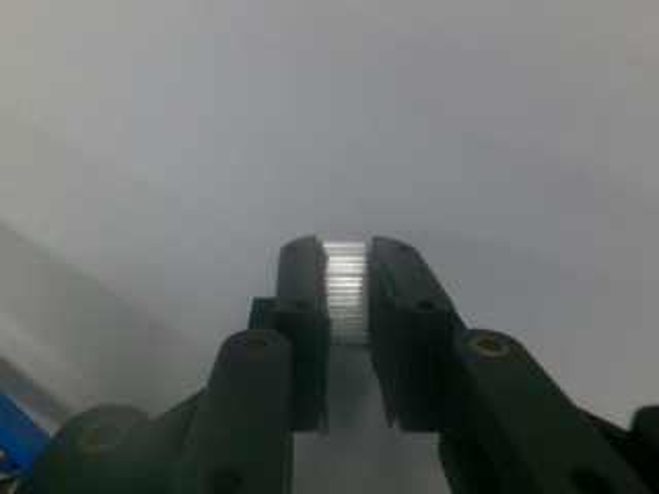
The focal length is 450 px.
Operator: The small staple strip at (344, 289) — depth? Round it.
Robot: ~9 centimetres
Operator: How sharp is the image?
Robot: Somewhat soft and grainy
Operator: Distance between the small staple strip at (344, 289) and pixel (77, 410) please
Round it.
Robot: ~7 centimetres
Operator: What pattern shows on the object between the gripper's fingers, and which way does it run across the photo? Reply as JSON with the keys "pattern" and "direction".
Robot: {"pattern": "fine parallel ridges", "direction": "horizontal"}
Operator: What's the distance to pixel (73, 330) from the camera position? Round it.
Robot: ~11 centimetres
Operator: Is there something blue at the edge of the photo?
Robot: Yes, part of something blue is visible in the lower left corner.
